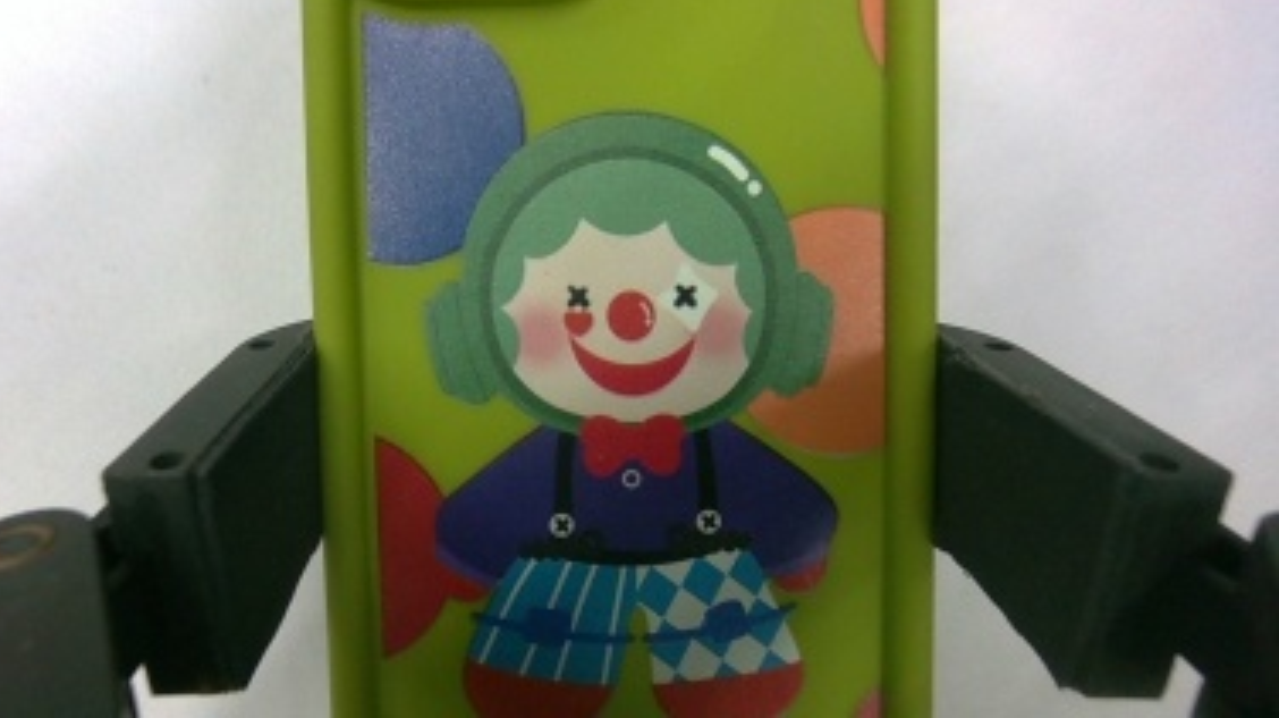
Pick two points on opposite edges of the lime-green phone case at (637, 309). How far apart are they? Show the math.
Real size: about 6.7 cm
Edge pixels: (318, 309), (930, 309)
Size in the image = 930 - 318 = 612 px
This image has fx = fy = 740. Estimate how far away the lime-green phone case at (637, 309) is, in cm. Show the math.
Depth = focal length * real size / size in the image = 740 * 6.7 / 612 = 8.1 cm
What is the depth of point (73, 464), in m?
0.124
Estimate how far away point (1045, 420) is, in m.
0.067
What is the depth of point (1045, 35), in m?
0.133
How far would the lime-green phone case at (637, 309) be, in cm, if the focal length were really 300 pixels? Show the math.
Depth = focal length * real size / size in the image = 300 * 6.7 / 612 = 3.3 cm
